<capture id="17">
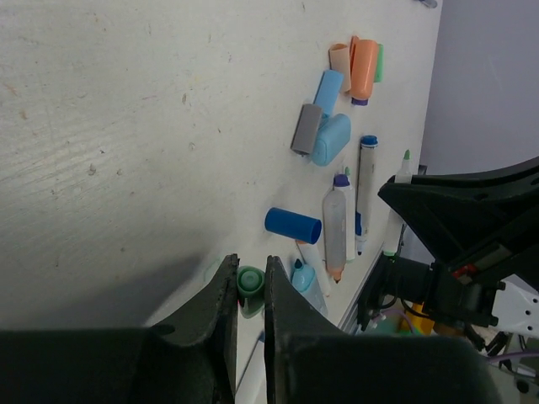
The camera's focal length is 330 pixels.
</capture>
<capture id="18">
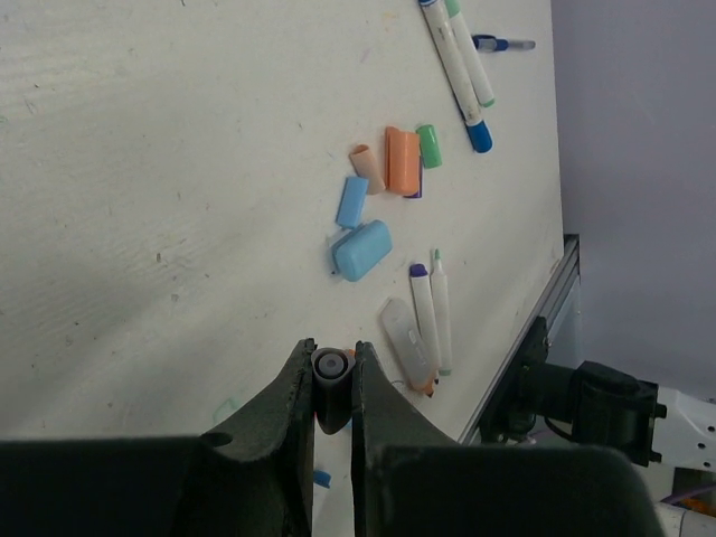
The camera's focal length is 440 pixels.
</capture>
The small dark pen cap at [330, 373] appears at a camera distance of 11.5 cm.
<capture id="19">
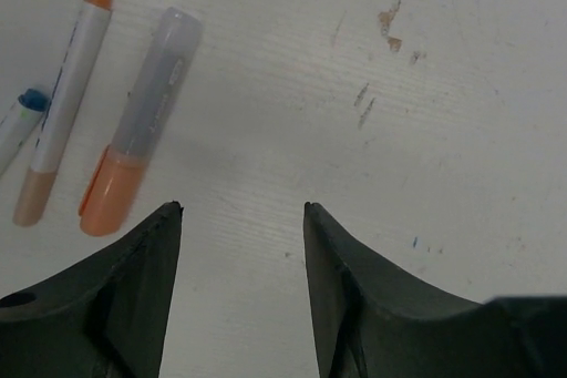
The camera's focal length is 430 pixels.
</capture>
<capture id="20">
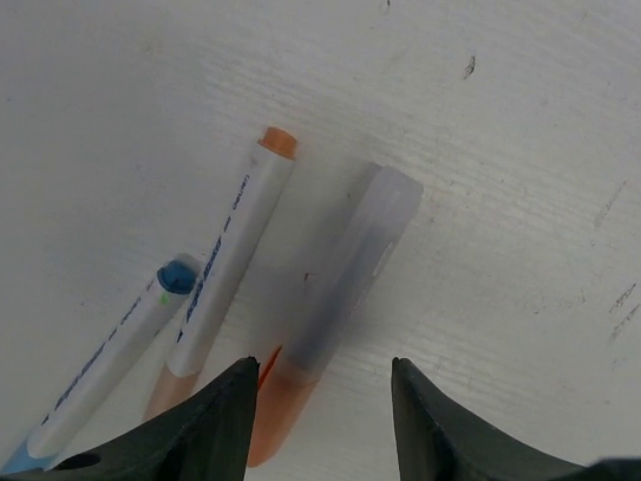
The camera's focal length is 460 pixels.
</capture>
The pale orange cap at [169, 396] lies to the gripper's left.
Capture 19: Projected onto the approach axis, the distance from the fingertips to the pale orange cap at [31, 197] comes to 4.1 cm.
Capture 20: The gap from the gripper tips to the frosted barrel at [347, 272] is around 3.5 cm.
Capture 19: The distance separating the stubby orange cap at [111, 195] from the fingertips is 9.1 cm.
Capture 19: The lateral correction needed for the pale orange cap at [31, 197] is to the left.
